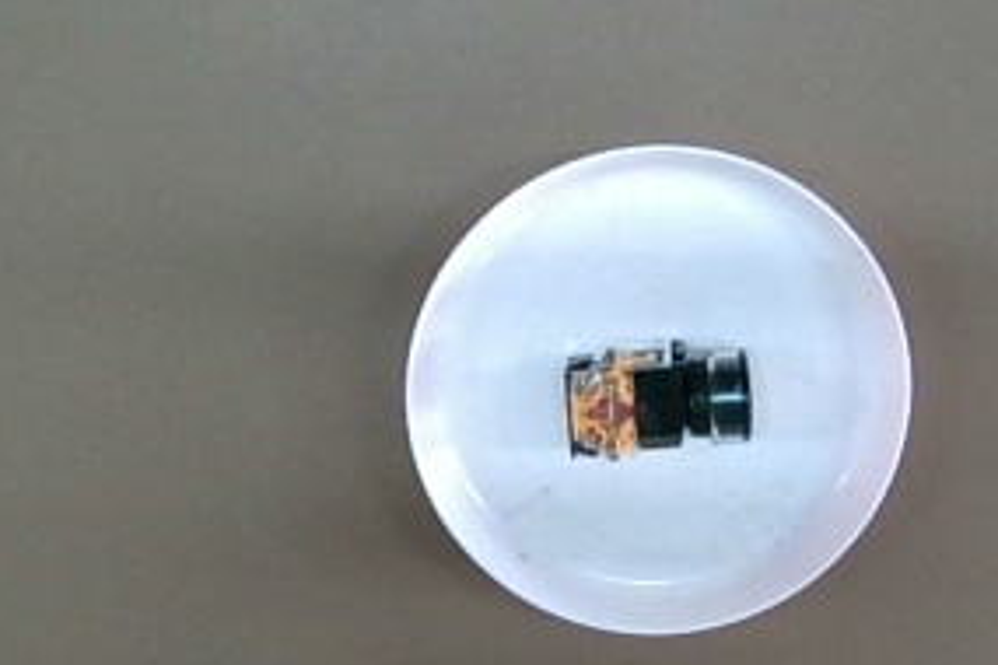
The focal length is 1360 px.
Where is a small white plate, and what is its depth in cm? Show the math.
Location: (628, 246)
Endpoints: (407, 390), (908, 390)
Apparent span = 908 - 407 = 501 px
Physical span ≈ 18.5 cm
Distance from the camera = focal length × physical span / apparent span = 1360 × 18.5 / 501 = 50.2 cm
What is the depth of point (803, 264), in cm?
49.8
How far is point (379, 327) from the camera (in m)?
0.506
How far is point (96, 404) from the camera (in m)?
0.512
